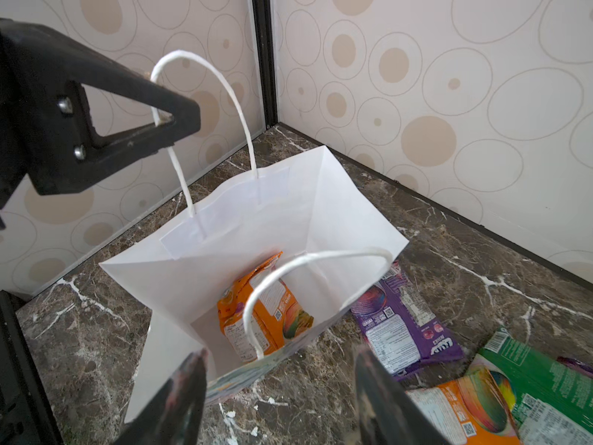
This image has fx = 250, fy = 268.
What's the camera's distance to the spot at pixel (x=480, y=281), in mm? Around 468 mm
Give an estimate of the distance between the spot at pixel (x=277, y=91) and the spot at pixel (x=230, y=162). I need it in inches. Around 9.8 in
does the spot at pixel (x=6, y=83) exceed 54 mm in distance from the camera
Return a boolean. True
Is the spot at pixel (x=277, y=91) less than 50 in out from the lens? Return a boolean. True
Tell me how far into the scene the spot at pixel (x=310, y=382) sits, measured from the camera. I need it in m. Around 0.372 m
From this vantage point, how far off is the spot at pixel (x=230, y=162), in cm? Around 64.5 cm
